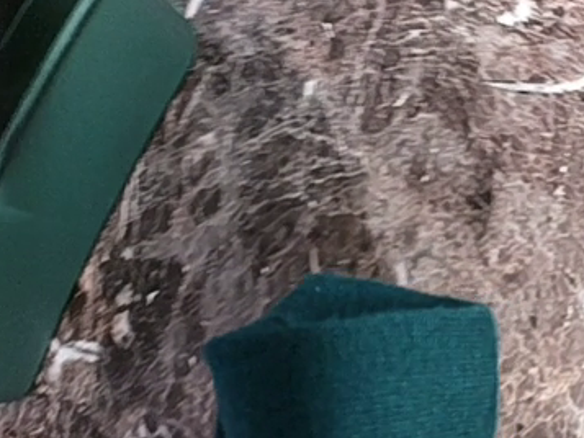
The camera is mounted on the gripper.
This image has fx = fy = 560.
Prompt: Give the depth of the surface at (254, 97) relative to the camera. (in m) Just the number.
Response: 0.247

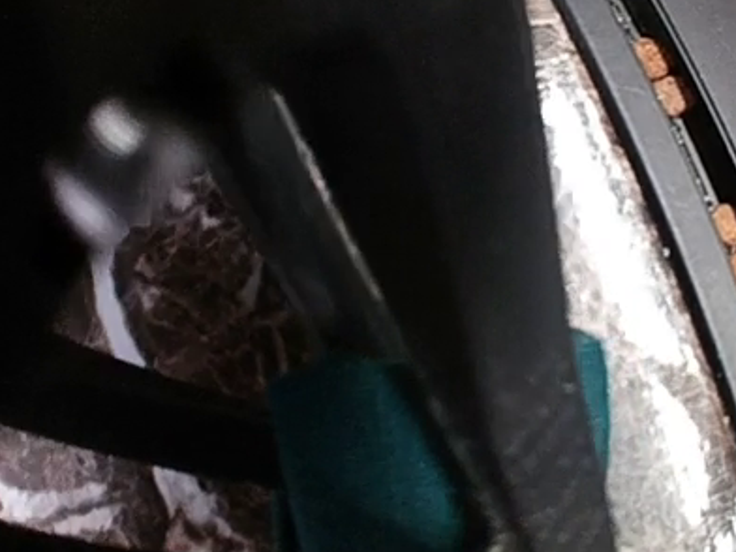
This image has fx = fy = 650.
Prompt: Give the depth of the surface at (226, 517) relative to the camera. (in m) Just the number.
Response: 0.107

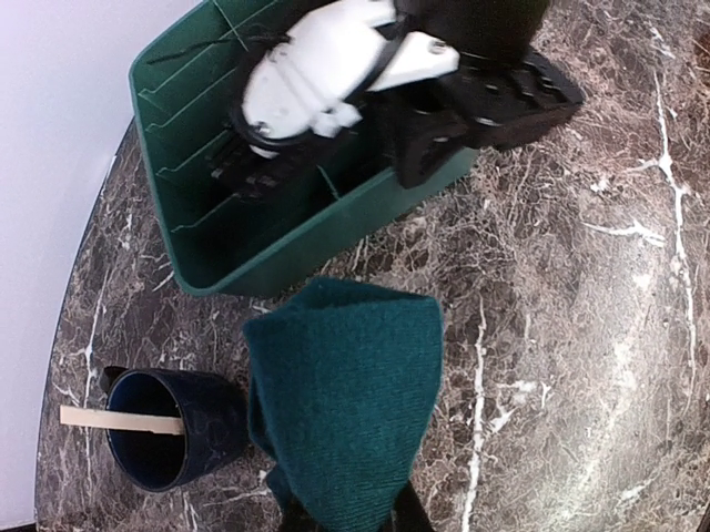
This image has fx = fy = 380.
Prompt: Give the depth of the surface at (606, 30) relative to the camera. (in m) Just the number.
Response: 0.260

